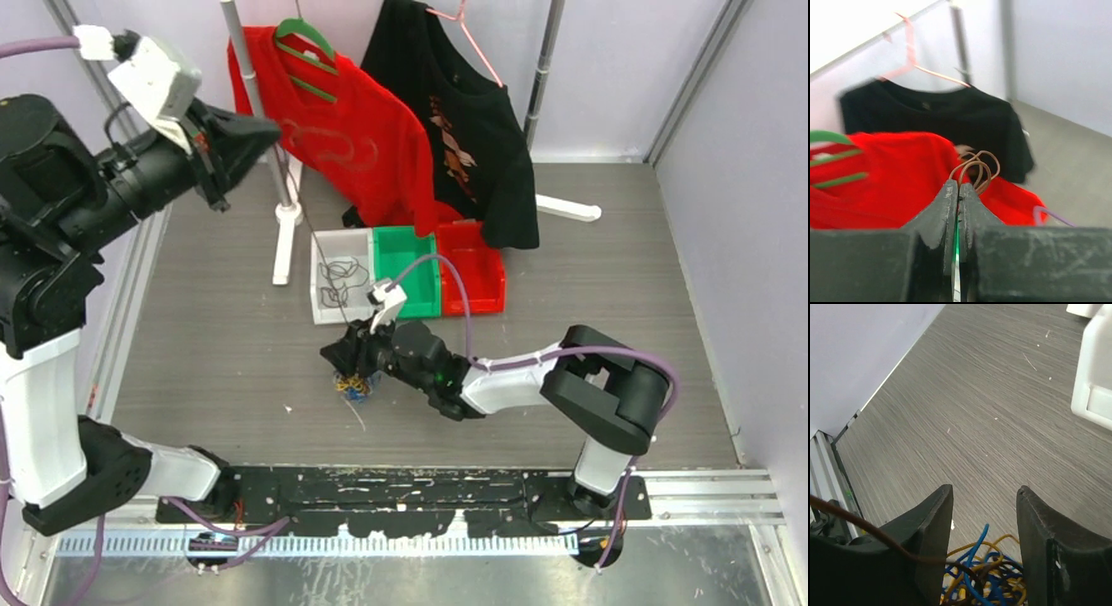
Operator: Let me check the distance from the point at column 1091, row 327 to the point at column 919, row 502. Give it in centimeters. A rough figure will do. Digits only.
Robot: 25
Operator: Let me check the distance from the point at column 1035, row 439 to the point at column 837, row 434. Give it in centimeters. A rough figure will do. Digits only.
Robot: 49
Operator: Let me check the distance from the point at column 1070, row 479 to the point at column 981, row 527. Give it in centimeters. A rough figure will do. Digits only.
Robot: 10
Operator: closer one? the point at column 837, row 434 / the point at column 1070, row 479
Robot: point at column 1070, row 479
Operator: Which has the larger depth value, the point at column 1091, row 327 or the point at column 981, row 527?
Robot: point at column 981, row 527
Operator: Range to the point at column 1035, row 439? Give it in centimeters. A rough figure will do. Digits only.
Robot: 27
